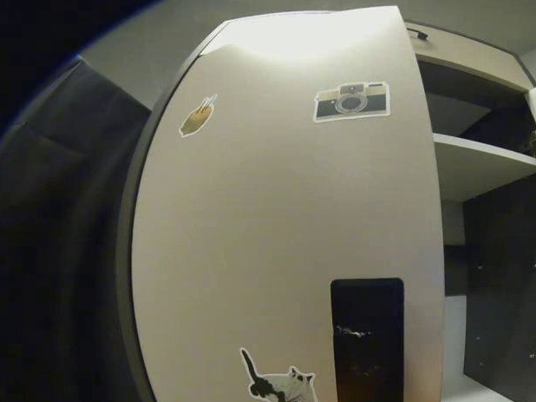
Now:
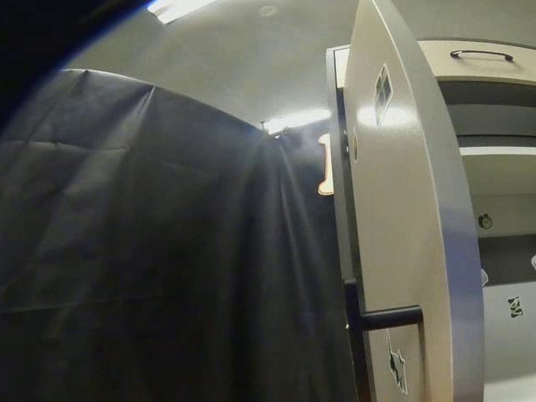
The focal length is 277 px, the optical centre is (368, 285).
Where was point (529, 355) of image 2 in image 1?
hidden
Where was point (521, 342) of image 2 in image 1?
hidden
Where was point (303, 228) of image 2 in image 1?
hidden
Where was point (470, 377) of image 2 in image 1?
moved
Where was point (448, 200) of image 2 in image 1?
moved
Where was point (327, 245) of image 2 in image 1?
hidden
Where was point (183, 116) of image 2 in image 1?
[79, 89]
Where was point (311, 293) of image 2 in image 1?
hidden
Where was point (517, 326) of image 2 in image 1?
hidden
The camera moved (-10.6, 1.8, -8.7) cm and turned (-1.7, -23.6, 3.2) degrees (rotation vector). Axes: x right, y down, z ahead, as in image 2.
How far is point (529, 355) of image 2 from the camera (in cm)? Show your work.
In image 1: hidden, so can't triangulate
Estimated depth ≈ 60.0 cm
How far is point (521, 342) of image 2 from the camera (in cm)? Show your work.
In image 1: hidden, so can't triangulate
Estimated depth ≈ 60.2 cm
